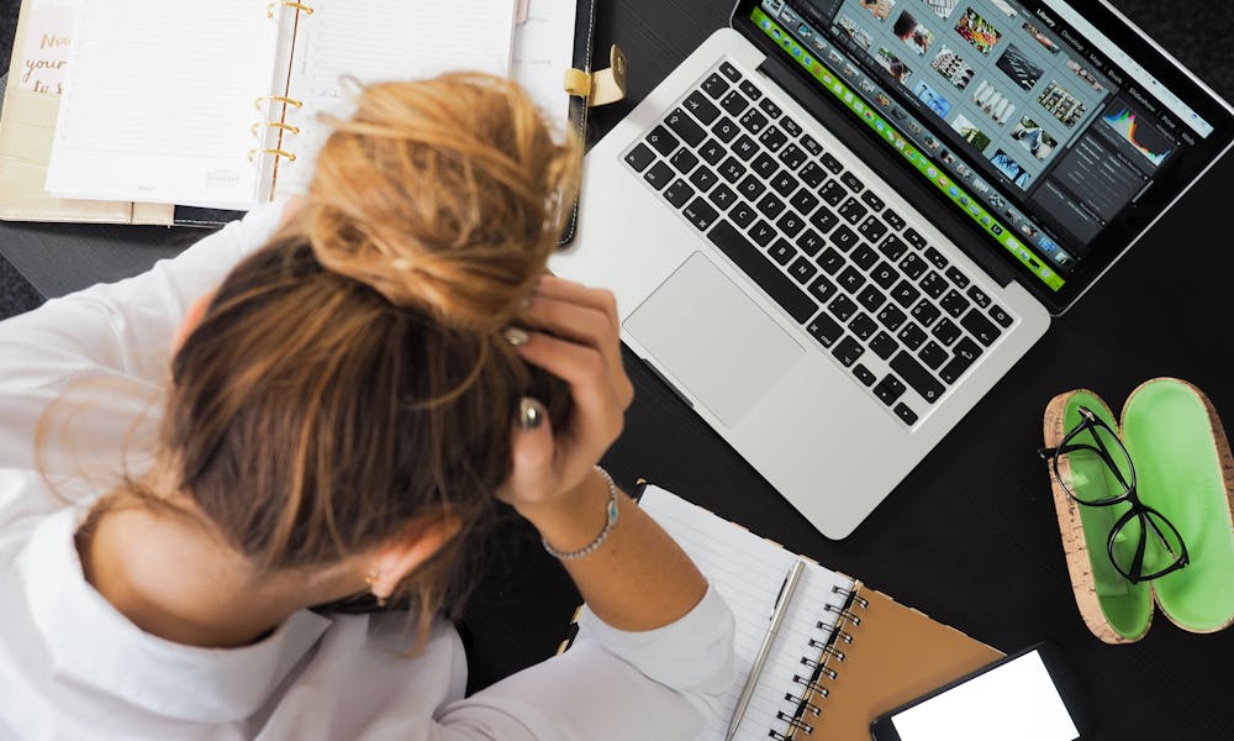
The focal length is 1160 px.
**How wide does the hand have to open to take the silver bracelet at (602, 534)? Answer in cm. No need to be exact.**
I'd say 5 centimeters.

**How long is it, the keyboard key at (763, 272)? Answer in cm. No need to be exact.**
Somewhere around 9 centimeters.

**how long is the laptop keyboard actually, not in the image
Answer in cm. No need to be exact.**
Roughly 28 centimeters.

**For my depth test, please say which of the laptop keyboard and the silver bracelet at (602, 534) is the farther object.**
The laptop keyboard is the farther one.

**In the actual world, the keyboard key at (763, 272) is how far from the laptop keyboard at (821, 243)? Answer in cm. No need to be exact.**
approx 5 centimeters

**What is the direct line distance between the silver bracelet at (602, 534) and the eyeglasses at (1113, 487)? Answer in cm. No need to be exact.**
My estimate is 37 centimeters.

